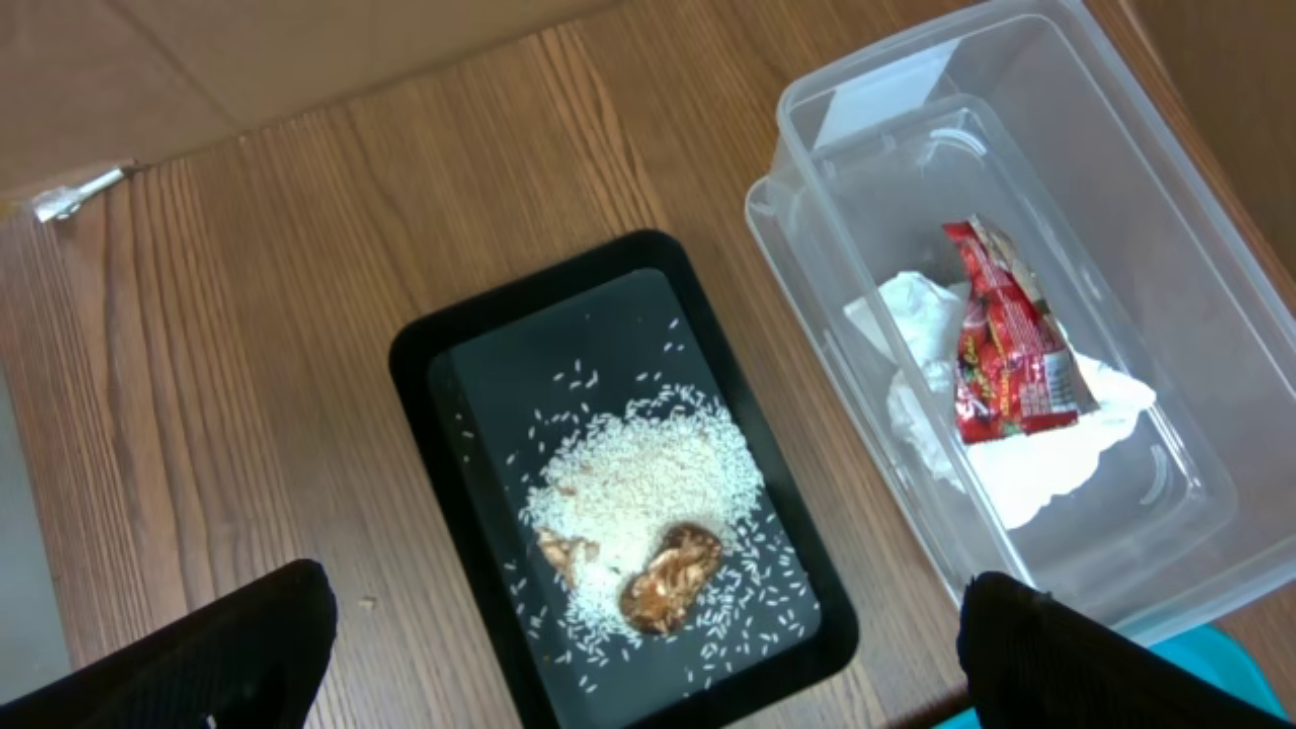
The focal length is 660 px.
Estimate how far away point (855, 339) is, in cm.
41.2
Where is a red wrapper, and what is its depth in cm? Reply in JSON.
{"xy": [1019, 385], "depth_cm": 35.9}
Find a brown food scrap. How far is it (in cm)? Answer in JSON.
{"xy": [659, 596], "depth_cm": 38.0}
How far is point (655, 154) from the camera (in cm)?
44.8
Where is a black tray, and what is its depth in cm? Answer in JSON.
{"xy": [596, 312], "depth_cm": 42.3}
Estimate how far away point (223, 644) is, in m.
0.071
